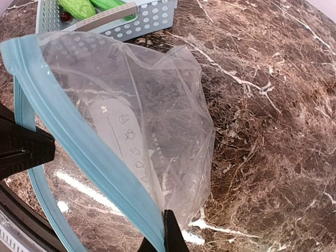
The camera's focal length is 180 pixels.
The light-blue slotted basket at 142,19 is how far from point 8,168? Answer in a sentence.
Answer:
That's roughly 0.242 meters.
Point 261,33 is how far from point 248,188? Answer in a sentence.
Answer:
That's roughly 0.274 meters.
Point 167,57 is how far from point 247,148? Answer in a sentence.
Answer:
That's roughly 0.179 meters.
